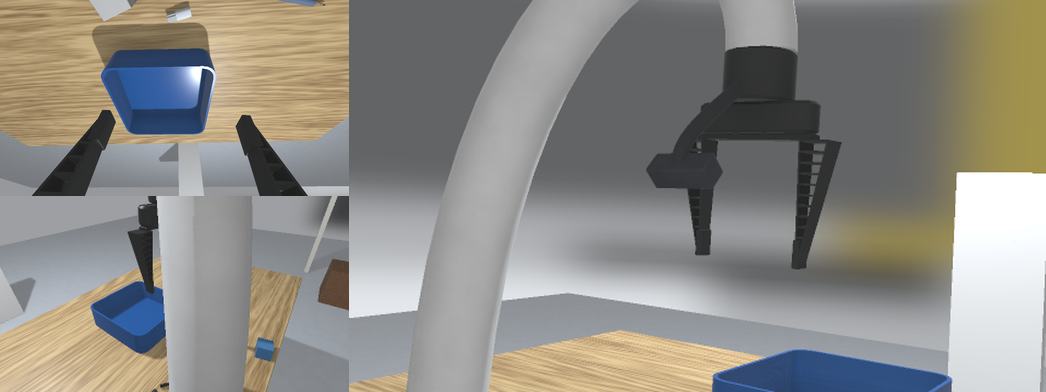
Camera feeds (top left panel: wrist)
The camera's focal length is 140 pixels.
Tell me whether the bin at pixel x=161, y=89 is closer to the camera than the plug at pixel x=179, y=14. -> no
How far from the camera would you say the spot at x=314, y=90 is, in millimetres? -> about 368 millimetres
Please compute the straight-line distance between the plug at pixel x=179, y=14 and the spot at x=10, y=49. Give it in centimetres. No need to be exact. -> about 35 centimetres
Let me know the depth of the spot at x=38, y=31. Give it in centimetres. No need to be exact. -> about 27 centimetres
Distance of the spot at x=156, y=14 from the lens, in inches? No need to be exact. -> about 10 inches
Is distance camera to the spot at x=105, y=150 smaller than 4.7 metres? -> yes
